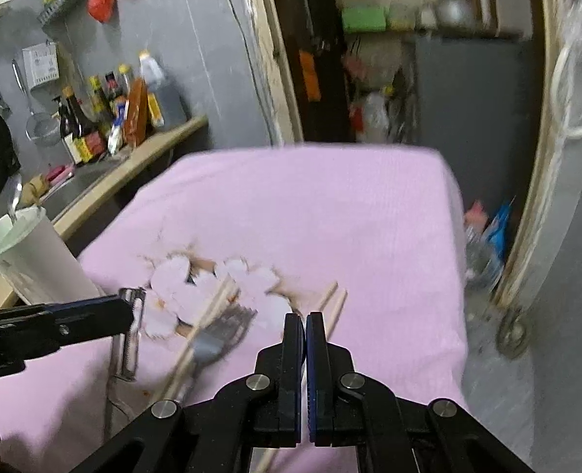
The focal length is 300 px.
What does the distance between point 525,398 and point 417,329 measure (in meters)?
0.870

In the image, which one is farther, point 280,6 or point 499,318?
point 499,318

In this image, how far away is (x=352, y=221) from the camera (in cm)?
30.1

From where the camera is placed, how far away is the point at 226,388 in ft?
0.240

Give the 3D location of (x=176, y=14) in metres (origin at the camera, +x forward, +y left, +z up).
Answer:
(0.607, 0.313, 0.605)

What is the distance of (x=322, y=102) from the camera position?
1386 mm

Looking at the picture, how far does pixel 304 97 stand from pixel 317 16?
0.773 m

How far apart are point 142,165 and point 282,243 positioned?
0.490m

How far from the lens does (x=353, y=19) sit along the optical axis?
1.372m

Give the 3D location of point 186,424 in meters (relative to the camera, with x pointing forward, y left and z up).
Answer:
(0.063, 0.027, -0.048)

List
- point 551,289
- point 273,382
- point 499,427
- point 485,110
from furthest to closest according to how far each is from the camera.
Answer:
point 485,110 → point 551,289 → point 499,427 → point 273,382

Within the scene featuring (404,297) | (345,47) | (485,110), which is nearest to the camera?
(404,297)

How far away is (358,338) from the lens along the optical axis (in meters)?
0.198

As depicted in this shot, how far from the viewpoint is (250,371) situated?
0.190 meters

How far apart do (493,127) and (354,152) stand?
2.678 feet

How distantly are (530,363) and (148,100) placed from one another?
4.676 ft

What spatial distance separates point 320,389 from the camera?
7.4cm

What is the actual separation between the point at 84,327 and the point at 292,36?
0.838m

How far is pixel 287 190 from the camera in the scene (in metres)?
0.367

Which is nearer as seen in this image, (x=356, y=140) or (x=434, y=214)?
(x=434, y=214)

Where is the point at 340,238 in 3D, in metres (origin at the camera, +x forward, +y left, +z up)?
(0.284, -0.047, -0.002)

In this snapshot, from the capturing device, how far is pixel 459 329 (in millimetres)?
187
